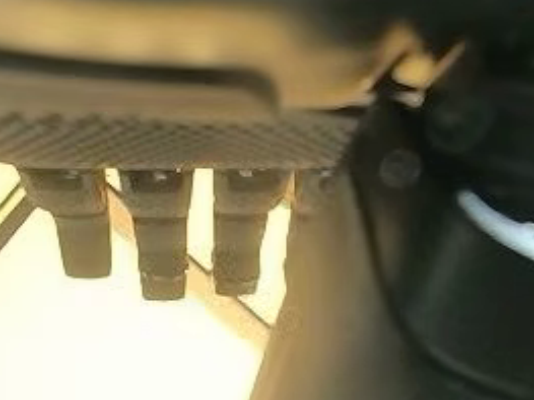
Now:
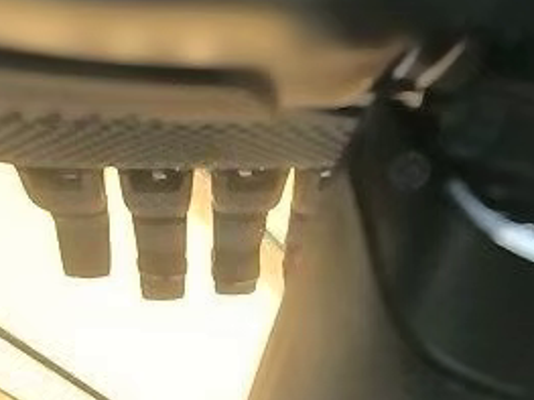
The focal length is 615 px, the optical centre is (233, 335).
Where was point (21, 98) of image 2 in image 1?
on the gripper
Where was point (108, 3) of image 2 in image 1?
on the gripper
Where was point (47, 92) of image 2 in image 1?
on the gripper
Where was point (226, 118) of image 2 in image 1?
on the gripper
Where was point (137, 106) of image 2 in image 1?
on the gripper
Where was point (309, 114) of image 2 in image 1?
on the gripper
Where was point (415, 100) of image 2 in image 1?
on the gripper
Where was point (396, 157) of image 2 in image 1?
on the gripper
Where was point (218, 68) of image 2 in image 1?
on the gripper
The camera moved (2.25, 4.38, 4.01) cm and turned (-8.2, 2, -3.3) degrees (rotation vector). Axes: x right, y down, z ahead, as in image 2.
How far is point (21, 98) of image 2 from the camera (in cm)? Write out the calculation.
Same point in image 1: it moves with the camera, so can't triangulate
Depth by eye ~ 6.1 cm
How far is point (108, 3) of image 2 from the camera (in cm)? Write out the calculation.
Same point in image 1: it moves with the camera, so can't triangulate
Depth by eye ~ 4.8 cm
